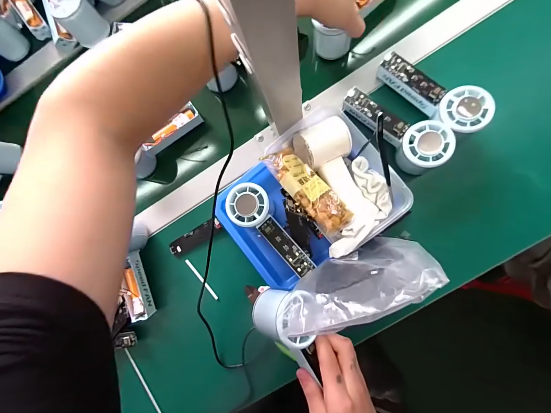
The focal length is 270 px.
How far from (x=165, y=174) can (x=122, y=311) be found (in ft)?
0.745

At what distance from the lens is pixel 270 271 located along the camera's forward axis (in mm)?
384

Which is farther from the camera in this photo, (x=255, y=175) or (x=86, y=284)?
(x=255, y=175)

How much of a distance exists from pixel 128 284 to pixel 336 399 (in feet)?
1.040

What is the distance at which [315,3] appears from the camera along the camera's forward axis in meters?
0.291

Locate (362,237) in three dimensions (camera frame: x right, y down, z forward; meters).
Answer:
(0.104, 0.037, 0.324)

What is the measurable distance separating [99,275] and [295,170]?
0.227m

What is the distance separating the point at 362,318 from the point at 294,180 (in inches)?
6.69

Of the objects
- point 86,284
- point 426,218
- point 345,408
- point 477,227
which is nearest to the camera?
point 86,284

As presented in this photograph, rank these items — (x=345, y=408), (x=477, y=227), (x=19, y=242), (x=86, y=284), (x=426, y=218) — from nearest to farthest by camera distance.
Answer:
(x=19, y=242) → (x=86, y=284) → (x=345, y=408) → (x=477, y=227) → (x=426, y=218)

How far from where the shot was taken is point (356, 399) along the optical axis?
0.276m

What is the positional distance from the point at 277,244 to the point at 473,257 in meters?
0.350

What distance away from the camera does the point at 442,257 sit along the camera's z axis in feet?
1.626

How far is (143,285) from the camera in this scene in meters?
0.402

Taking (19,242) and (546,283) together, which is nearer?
(19,242)

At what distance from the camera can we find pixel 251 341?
0.401 meters

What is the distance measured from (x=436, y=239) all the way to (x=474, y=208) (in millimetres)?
84

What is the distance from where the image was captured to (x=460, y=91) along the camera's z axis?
33.0cm

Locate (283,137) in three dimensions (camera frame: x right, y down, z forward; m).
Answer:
(0.010, -0.090, 0.349)

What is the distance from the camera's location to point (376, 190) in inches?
13.29

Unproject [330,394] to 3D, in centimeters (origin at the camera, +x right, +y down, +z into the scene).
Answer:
(5.5, 19.2, 27.3)

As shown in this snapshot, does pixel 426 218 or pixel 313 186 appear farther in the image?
pixel 426 218

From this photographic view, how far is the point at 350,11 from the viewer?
30.8cm
